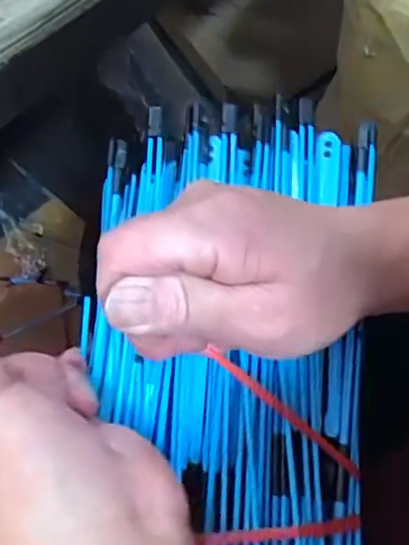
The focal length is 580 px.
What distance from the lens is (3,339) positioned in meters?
1.044

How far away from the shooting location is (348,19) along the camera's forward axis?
417 mm

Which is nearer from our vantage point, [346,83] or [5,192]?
[346,83]

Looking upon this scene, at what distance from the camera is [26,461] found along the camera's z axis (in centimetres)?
16.2

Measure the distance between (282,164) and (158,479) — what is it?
159 millimetres

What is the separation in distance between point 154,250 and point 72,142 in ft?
3.492

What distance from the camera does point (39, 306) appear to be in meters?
1.072

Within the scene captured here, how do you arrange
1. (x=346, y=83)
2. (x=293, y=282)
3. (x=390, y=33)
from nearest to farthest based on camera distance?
(x=293, y=282), (x=390, y=33), (x=346, y=83)

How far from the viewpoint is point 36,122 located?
1.135 metres

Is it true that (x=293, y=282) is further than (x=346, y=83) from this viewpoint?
No

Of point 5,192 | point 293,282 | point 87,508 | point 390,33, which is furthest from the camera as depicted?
point 5,192

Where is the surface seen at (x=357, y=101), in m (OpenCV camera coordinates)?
(0.123, -0.137, 0.451)

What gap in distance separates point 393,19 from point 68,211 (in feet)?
2.871

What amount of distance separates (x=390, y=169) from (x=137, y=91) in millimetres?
679

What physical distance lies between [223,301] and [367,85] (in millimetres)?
313

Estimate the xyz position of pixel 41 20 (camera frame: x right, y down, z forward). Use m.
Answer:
(-0.082, -0.126, 0.282)

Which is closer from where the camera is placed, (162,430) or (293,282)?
(293,282)

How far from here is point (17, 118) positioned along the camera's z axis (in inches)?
44.37

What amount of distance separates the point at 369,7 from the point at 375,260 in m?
0.256

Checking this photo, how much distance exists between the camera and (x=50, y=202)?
116.0 centimetres

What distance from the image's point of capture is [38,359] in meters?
0.224

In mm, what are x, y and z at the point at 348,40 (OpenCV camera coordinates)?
(112, -180, 429)

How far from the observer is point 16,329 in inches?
41.41
